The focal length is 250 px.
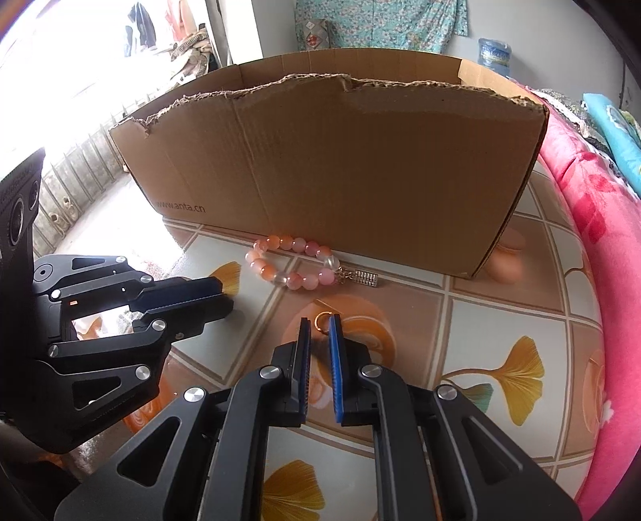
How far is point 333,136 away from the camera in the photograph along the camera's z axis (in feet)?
0.321

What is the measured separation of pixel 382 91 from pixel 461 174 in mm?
48

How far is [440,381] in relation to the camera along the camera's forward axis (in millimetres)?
106

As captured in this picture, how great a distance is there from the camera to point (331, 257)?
6.08 inches

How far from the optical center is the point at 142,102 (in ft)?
5.240

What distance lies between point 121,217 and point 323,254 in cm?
28.5

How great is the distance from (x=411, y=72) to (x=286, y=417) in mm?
326

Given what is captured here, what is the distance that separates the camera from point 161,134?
0.409 feet

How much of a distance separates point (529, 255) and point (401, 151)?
14.2 cm

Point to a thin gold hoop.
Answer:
(321,320)

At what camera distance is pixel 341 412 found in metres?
0.068

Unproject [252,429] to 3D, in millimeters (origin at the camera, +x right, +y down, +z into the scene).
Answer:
(-18, 45, 54)

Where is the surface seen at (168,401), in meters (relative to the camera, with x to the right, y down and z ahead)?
(-0.091, 0.083, 0.112)

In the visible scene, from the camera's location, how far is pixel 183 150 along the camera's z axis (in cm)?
13.3

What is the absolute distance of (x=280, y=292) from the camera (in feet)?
0.502

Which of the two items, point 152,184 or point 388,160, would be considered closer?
point 388,160

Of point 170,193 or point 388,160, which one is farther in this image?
point 170,193
